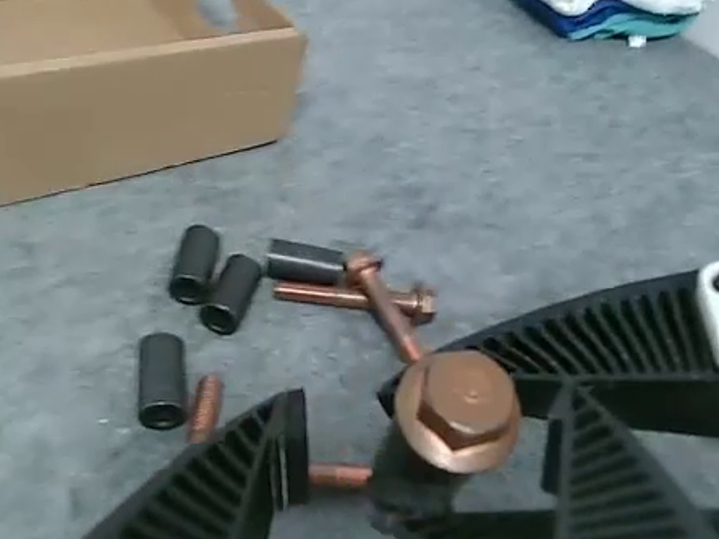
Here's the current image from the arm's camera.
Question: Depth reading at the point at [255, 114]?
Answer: 15.3 inches.

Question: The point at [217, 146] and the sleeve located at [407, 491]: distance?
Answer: 11.4 inches.

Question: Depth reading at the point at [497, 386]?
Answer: 4.7 inches.

